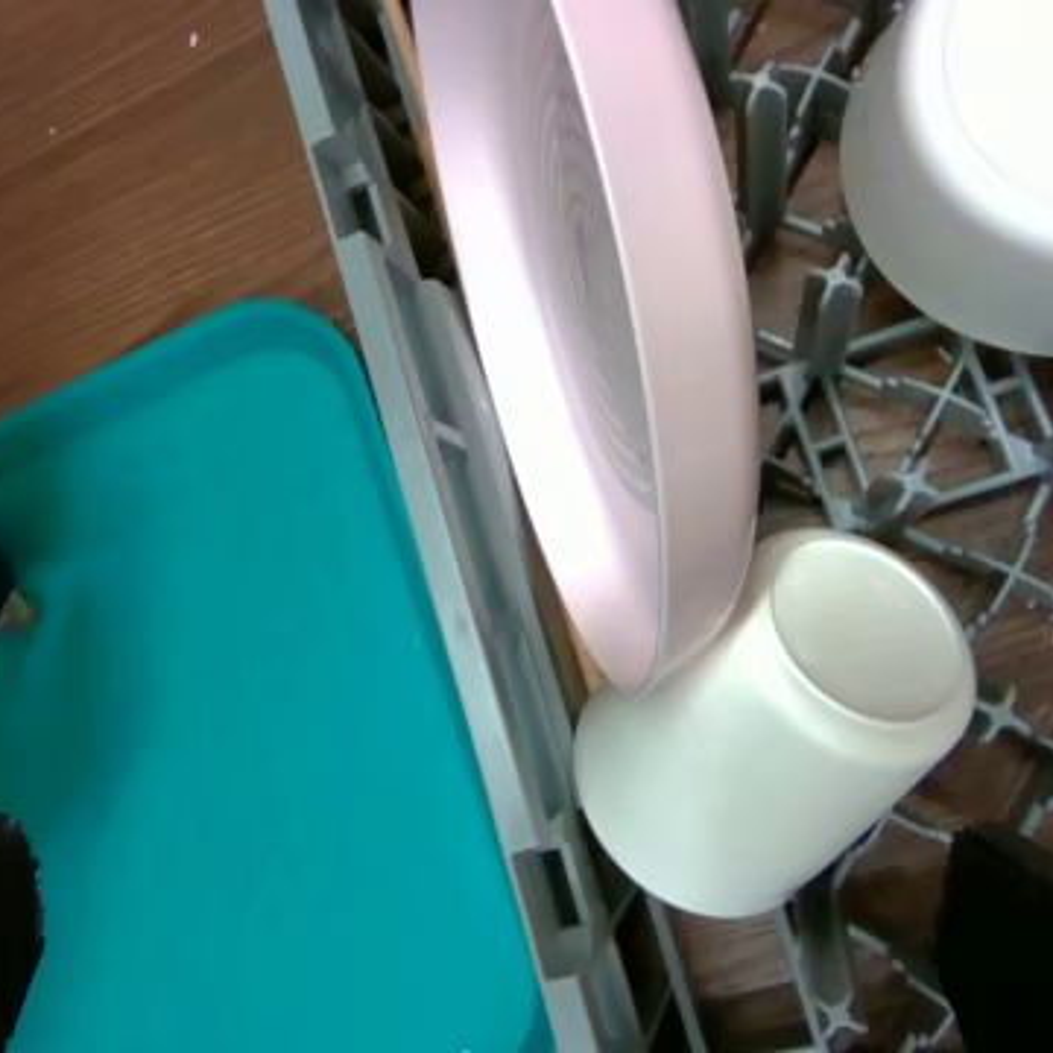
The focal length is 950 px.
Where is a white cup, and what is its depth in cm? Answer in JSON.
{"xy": [744, 761], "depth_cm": 19.6}
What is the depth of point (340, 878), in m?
0.338
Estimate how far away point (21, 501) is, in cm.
39.3
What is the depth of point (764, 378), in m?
0.304
